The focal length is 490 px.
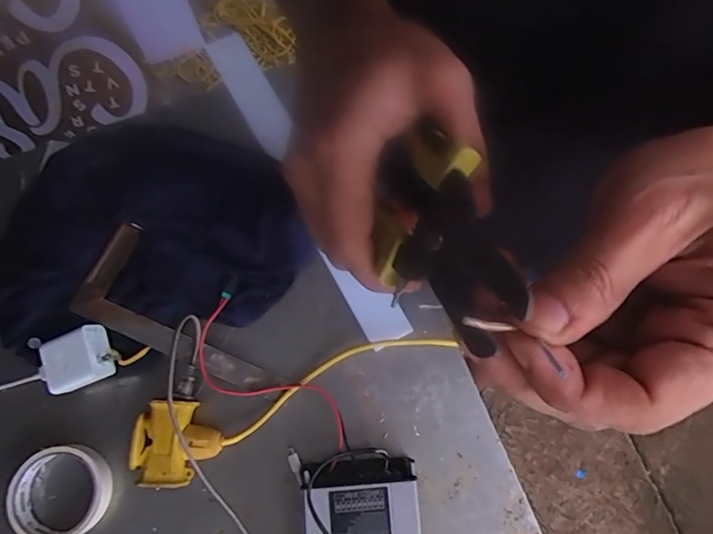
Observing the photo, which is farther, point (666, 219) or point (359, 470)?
point (359, 470)

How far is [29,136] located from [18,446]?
3.850ft

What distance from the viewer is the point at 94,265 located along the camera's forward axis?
549 mm

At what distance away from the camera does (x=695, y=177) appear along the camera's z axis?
0.154m

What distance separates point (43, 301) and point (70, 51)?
0.980 meters

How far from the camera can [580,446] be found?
1.267 meters

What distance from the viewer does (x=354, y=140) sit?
0.667 feet

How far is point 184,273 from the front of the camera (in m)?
0.547

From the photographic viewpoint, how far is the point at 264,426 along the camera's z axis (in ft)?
1.723

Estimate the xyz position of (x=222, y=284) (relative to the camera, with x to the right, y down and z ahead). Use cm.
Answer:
(-15.0, 1.9, 55.5)

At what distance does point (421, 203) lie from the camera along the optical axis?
24.9 cm

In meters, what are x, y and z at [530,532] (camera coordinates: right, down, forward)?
(0.178, 0.272, 0.505)

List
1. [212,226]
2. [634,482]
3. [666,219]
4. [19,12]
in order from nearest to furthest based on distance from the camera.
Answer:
[666,219]
[212,226]
[19,12]
[634,482]

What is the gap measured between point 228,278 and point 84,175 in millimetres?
219

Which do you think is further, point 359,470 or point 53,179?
point 53,179

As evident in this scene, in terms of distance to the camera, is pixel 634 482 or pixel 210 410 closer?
pixel 210 410

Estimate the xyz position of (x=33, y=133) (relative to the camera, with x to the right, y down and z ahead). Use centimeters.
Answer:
(-89.9, -37.1, 137.4)

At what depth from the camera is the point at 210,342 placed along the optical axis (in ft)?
1.788

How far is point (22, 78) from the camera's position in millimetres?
1215

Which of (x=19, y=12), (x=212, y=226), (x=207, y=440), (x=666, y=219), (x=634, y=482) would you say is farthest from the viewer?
(x=634, y=482)

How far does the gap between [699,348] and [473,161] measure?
95 millimetres

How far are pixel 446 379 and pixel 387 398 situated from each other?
7.0 cm

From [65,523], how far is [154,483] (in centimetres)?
16.0
